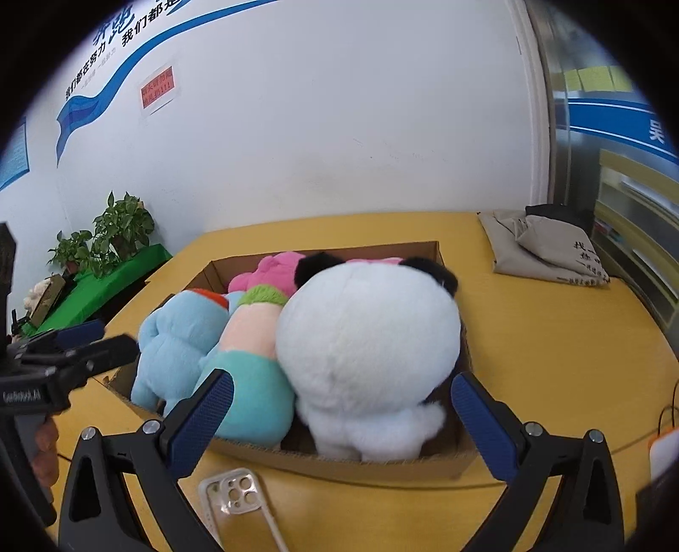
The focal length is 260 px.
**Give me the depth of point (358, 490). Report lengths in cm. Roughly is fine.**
~20 centimetres

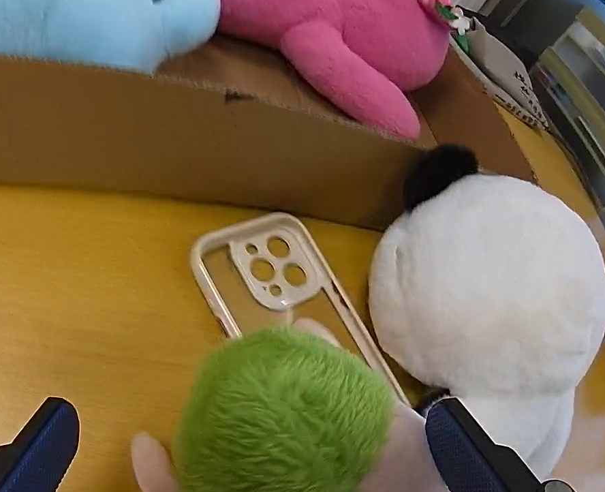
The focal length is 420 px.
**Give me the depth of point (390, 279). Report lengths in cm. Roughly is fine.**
~20 centimetres

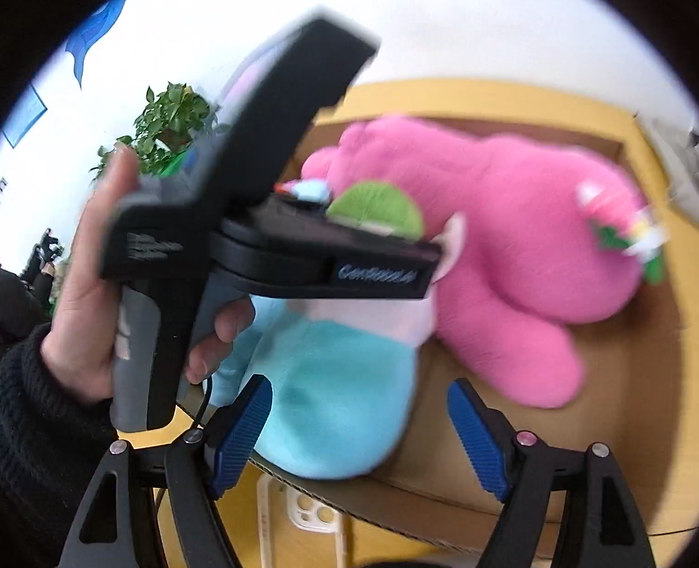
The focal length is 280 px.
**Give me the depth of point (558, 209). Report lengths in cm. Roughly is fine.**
~12 centimetres

